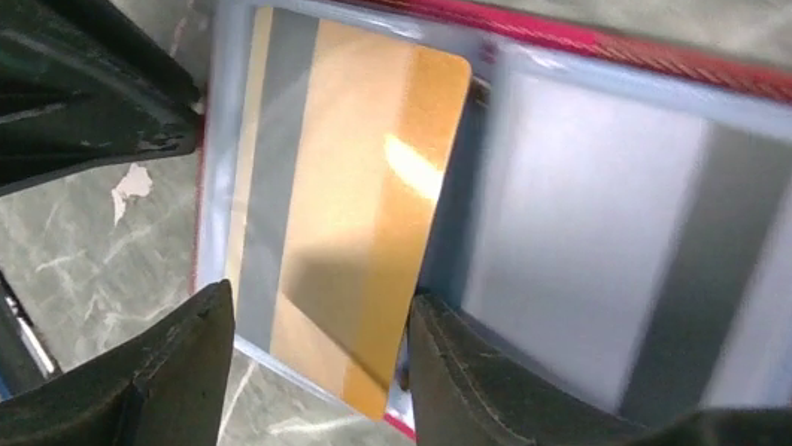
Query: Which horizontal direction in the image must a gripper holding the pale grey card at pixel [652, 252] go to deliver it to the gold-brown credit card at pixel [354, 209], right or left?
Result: left
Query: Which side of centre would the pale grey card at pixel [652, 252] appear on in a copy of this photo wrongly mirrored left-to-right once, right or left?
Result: left
